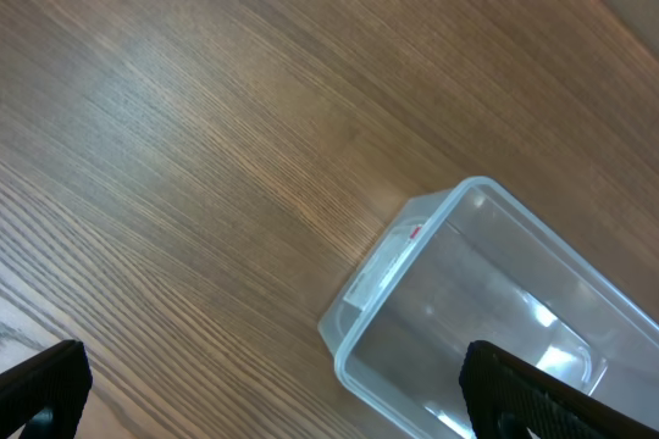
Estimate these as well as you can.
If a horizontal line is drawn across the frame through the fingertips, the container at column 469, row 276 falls above it.
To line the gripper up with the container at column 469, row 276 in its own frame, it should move 18.9cm right and 15.1cm down.
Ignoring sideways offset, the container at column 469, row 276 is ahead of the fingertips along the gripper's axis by 26.0cm.
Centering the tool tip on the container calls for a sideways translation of 18.9cm right.
